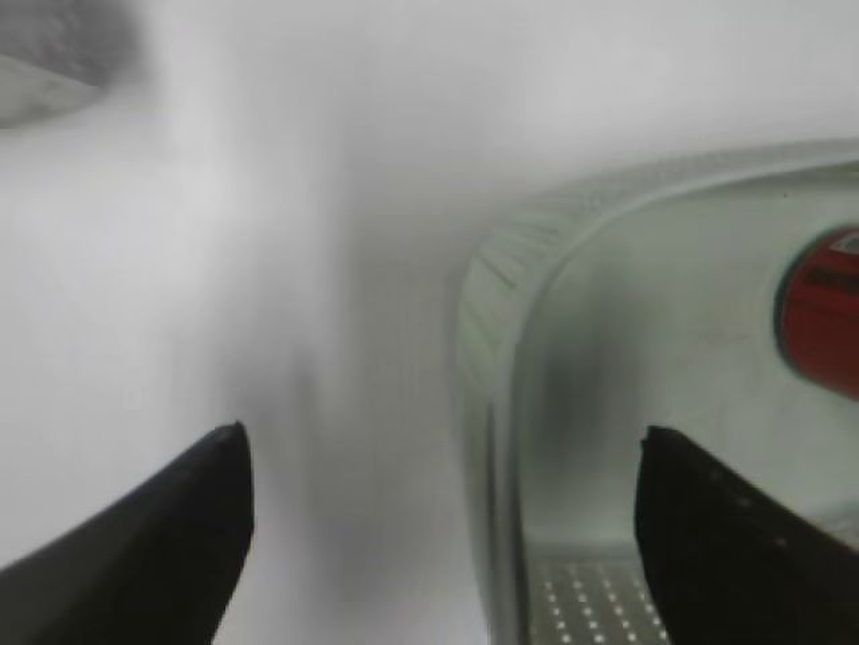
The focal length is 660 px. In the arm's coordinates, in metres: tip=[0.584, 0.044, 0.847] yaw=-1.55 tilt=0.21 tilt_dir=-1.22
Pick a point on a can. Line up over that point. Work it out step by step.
Can: pixel (822, 315)
Going straight down, the gripper lands at: (390, 341)
Error right in the picture ≈ 0.119 m
Error up in the picture ≈ 0.011 m
Picture right, in the arm's axes = (cos(yaw), sin(yaw)) = (cos(-1.55), sin(-1.55)) = (0.021, -1.000)
Picture up, in the arm's axes = (-sin(yaw), cos(yaw)) = (1.000, 0.021)
Move = error right × picture right + error up × picture up = 0.119 × (0.021, -1.000) + 0.011 × (1.000, 0.021) = (0.013, -0.119) m
New position = tip + move = (0.584, 0.044) + (0.013, -0.119) = (0.597, -0.075) m
Distance to move = √(0.013² + (-0.119)²) = 0.120 m
Lined up already (within 0.02 m)? 0.120 ≥ 0.02, so no
